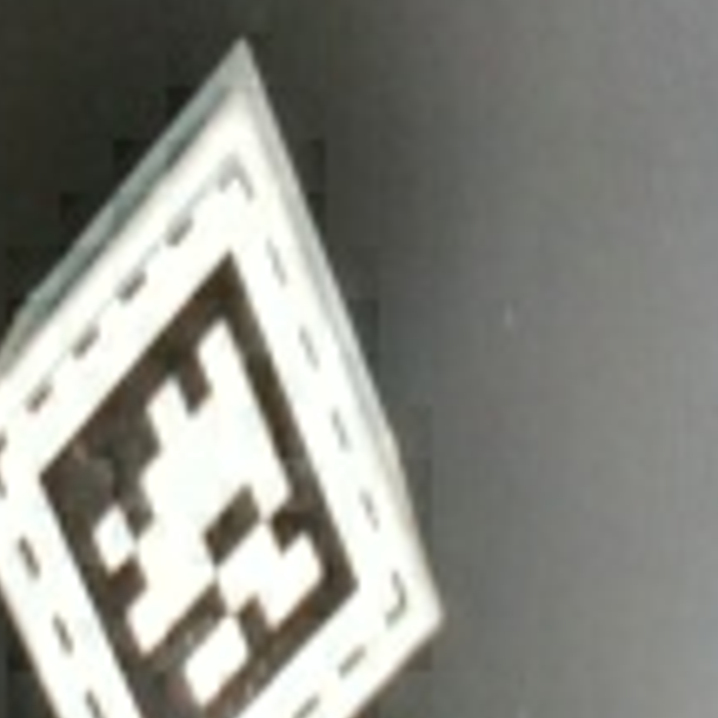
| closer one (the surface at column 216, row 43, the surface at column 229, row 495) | surface at column 229, row 495 |
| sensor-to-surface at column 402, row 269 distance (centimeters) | 11.9 |
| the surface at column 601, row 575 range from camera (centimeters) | 12.6 |
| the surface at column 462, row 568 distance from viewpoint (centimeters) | 12.4 |
